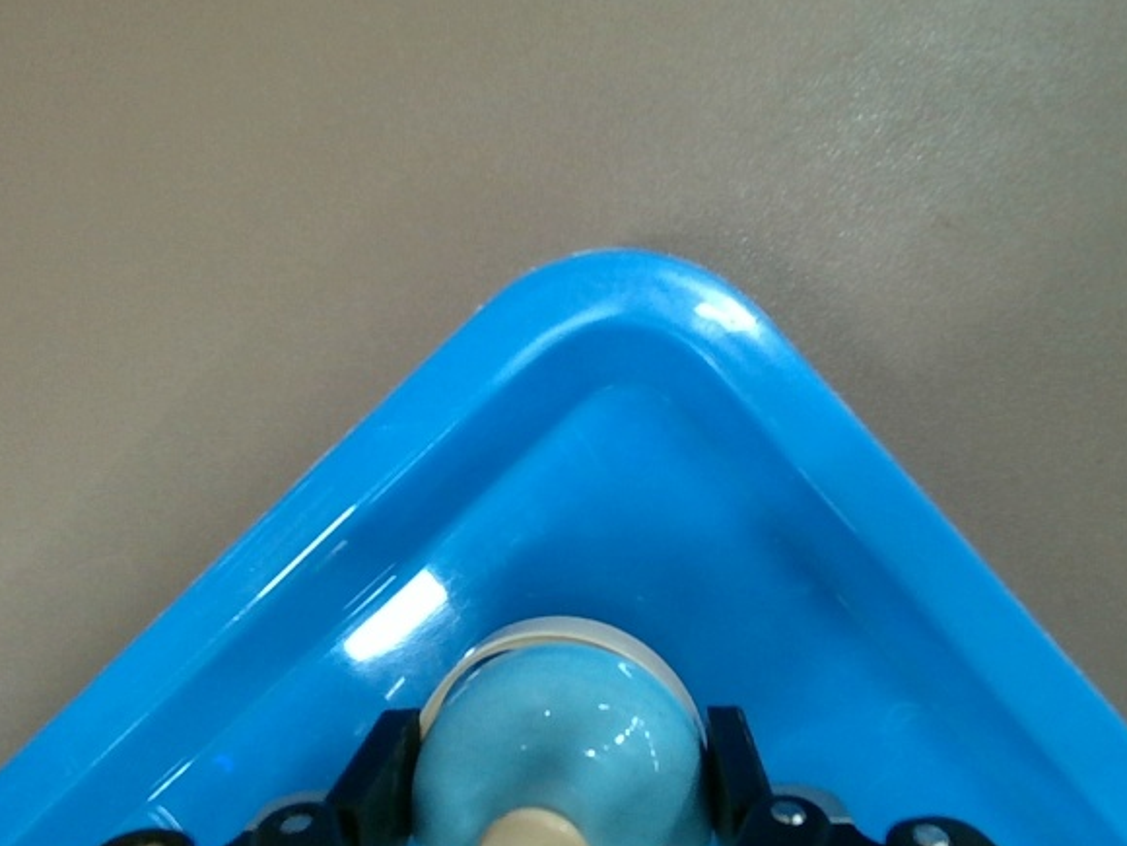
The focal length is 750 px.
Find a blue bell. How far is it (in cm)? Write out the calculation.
Location: (558, 765)
Edges: (414, 773), (706, 773)
Apparent span = 706 - 414 = 292 px
True span ≈ 5.4 cm
Depth = focal length · true span / apparent span = 750 · 5.4 / 292 = 13.9 cm
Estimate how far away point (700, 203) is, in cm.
17.0
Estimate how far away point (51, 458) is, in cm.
18.9
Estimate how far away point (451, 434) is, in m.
0.144
